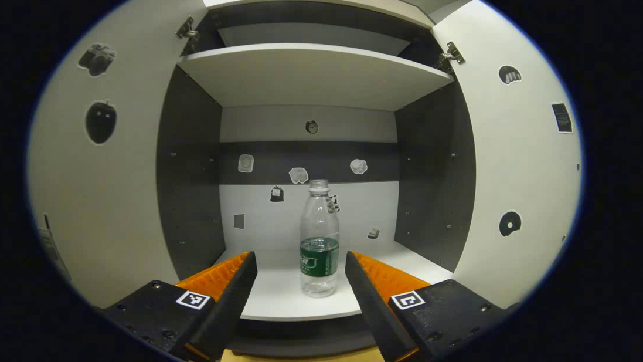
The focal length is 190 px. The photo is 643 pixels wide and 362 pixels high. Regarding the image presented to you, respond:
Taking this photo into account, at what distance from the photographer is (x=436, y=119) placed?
339 millimetres

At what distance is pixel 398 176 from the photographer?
510mm

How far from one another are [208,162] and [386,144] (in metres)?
0.461

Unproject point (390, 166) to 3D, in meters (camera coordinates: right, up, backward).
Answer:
(0.195, 0.045, -0.504)

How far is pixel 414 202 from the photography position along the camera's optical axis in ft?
1.452

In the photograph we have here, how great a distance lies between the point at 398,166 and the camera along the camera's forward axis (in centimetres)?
50.9

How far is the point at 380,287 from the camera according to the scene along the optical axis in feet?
0.307

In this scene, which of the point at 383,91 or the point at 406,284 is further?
the point at 383,91

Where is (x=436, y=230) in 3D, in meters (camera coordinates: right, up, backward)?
(0.259, -0.126, -0.347)

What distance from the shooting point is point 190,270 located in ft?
0.715

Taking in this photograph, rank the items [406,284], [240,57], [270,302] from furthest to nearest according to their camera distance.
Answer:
[270,302] > [240,57] > [406,284]

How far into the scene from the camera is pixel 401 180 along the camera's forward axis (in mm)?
503

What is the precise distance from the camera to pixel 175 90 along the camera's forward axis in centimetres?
17.8

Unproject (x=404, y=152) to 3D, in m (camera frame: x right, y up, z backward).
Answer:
(0.232, 0.087, -0.481)

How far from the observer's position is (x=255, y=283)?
30.5 centimetres

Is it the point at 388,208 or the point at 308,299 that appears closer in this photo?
the point at 308,299

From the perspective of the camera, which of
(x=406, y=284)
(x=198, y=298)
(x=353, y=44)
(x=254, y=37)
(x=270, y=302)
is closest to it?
(x=198, y=298)

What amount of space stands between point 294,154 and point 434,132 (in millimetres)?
341

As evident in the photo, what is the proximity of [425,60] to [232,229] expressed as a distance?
68.5cm

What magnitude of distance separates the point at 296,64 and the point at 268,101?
0.179 m

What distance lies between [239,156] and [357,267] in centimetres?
40.1

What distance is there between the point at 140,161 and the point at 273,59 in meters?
0.250
